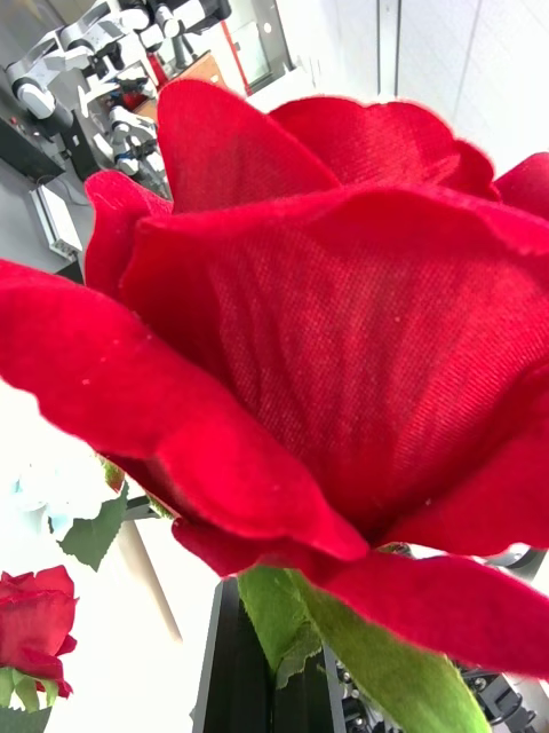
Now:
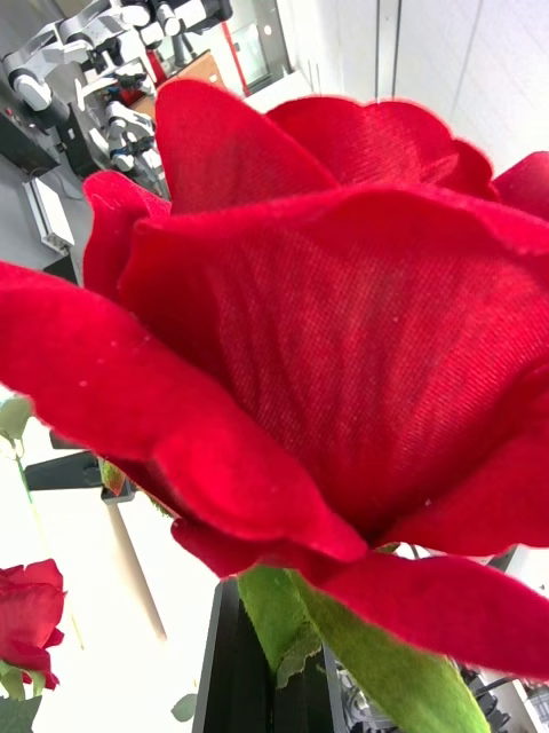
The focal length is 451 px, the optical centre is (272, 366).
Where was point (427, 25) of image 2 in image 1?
[428, 14]
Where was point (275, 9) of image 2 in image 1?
[274, 7]
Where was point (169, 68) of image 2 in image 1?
[171, 70]
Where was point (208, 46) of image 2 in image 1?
[209, 46]
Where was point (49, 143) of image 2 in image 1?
[54, 150]
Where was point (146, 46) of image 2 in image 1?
[147, 49]
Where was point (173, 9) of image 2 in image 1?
[172, 11]
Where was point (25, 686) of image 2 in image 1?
[39, 694]
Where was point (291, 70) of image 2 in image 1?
[292, 67]
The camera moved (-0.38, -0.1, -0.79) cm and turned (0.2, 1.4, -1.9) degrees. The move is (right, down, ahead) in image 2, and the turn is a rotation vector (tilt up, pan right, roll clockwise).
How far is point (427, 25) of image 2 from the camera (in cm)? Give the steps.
Same point in image 1: (428, 14)
Lens distortion: too large to triangulate
Depth ≈ 326.9 cm
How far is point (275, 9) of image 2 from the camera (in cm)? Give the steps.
Same point in image 1: (274, 7)
Lens distortion: too large to triangulate
Depth ≈ 563.4 cm
